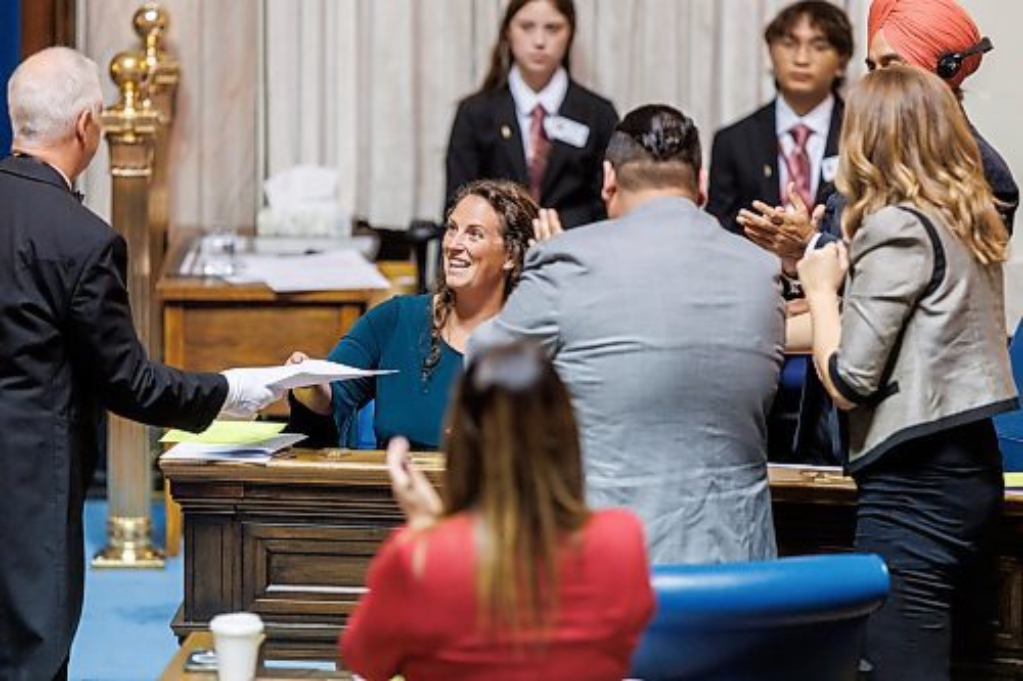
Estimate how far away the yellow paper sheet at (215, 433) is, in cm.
735.7
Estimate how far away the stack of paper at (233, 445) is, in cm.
718.2
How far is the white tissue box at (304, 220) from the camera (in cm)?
1248.4
